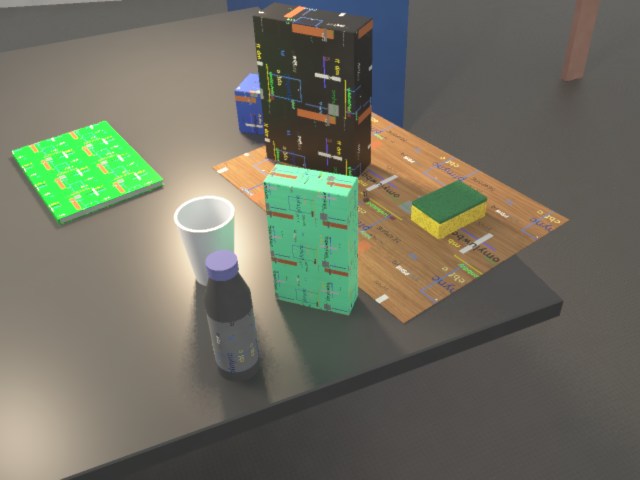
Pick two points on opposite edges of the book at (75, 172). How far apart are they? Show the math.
Physical span ≈ 15.8 cm
Edge pixels: (35, 188), (134, 150)
Span in pixels = √((134 − 35)² + (188 − 150)²) = 106 px
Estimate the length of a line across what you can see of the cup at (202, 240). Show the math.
Physical span ≈ 5.9 cm
Edge pixels: (185, 247), (233, 230)
Span in pixels = √((233 − 185)² + (247 − 230)²) = 51 px
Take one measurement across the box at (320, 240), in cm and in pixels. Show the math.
Physical span ≈ 9.7 cm
Edge pixels: (269, 240), (357, 240)
Span in pixels = 357 − 269 = 88 px
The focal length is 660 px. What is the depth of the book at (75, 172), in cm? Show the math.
Distance = focal length × physical span ÷ span in pixels = 660 × 15.8 ÷ 106 = 98.4 cm
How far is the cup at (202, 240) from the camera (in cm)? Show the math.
Distance = focal length × physical span ÷ span in pixels = 660 × 5.9 ÷ 51 = 76.4 cm
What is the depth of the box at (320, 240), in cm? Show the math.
Distance = focal length × physical span ÷ span in pixels = 660 × 9.7 ÷ 88 = 72.7 cm
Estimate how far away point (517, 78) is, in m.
2.774
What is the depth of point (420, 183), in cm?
96.8
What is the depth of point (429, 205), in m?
0.871
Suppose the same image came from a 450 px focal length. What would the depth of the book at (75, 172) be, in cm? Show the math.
Distance = focal length × physical span ÷ span in pixels = 450 × 15.8 ÷ 106 = 67.1 cm
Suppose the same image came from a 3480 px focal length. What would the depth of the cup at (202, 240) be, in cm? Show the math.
Distance = focal length × physical span ÷ span in pixels = 3480 × 5.9 ÷ 51 = 402.6 cm
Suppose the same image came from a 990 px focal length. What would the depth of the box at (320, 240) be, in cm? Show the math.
Distance = focal length × physical span ÷ span in pixels = 990 × 9.7 ÷ 88 = 109.1 cm
